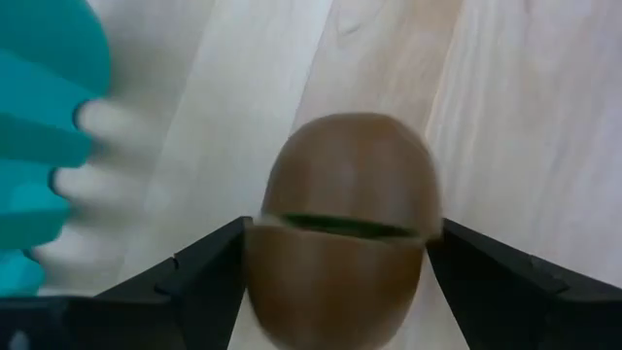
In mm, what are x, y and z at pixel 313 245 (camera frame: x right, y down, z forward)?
(0, 17, 80)

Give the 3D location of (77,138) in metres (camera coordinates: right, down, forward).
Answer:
(-0.084, -0.014, 0.111)

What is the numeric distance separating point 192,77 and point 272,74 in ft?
0.101

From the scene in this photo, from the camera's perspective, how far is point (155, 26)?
12.3cm

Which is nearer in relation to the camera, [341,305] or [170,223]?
[341,305]

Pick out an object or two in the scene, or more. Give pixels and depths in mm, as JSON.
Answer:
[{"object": "tupperware", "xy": [39, 127], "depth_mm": 94}]

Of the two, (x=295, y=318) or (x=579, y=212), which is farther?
(x=579, y=212)

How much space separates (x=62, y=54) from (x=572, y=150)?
0.545ft

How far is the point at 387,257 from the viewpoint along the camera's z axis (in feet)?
0.270

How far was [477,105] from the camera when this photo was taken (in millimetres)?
109

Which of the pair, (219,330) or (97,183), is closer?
(219,330)

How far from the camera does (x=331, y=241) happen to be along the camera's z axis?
8.0 cm

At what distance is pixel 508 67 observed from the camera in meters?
0.109

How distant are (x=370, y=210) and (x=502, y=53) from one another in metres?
0.078

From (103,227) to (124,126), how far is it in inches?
1.54

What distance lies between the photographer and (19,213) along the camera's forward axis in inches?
3.71

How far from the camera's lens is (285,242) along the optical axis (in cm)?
8.2

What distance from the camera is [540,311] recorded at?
0.060 m
